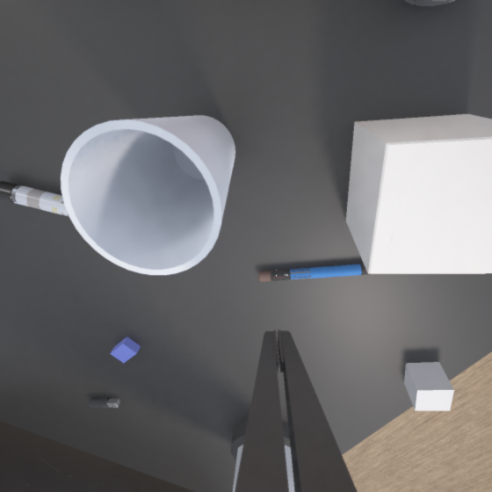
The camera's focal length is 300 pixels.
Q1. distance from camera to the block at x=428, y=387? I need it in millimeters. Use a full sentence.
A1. The range from the camera to the block at x=428, y=387 is 264 mm.

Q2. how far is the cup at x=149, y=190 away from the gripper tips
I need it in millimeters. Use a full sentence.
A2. The distance from the fingertips to the cup at x=149, y=190 is 108 mm.

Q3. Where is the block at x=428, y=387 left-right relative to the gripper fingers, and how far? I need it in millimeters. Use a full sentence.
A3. Laterally, the block at x=428, y=387 lies away from the gripper tips by 145 mm right.

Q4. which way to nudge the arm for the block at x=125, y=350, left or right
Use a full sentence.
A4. To center on the block at x=125, y=350, the arm must translate left.

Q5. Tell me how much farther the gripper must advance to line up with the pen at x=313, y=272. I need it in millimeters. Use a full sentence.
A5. Ignoring sideways offset, the pen at x=313, y=272 is ahead of the fingertips along the gripper's axis by 90 mm.

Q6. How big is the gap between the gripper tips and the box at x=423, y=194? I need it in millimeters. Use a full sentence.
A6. The box at x=423, y=194 is located 94 mm from the end effector's fingertips.

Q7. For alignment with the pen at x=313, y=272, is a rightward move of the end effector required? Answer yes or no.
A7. yes

